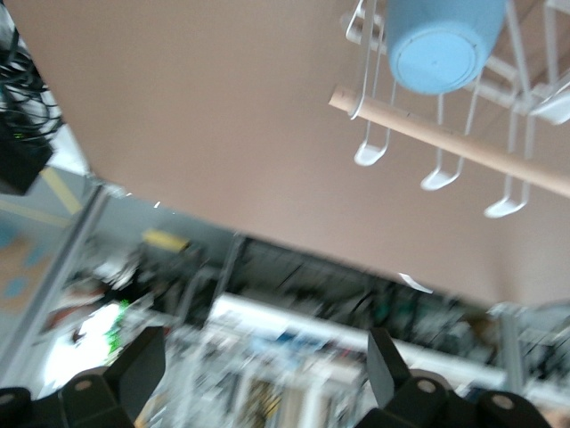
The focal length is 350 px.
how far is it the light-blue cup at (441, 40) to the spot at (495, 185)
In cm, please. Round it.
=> 42 cm
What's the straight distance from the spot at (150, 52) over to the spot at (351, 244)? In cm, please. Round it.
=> 57 cm
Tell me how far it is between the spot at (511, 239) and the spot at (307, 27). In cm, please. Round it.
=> 55 cm
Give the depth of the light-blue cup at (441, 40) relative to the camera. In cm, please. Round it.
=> 18 cm
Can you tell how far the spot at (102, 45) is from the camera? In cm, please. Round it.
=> 45 cm
